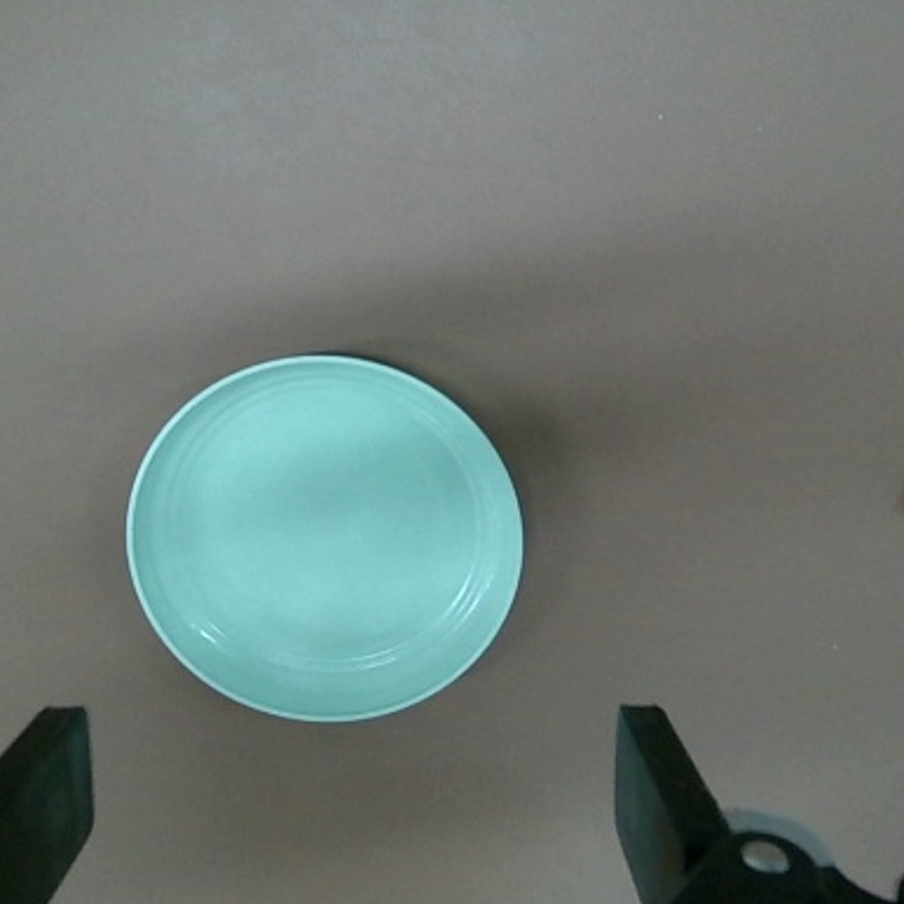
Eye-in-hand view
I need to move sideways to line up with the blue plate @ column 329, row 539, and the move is 0.034 metres left.
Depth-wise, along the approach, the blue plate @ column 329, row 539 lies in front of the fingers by 0.307 metres.
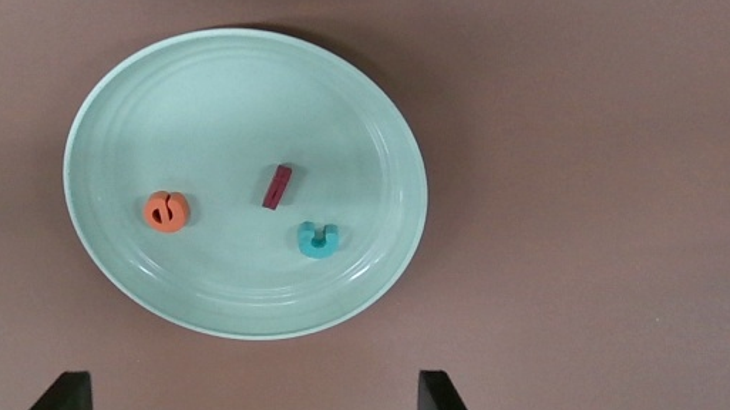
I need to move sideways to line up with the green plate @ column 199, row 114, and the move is 0.040 metres left.
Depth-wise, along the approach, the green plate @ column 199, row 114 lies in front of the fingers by 0.142 metres.
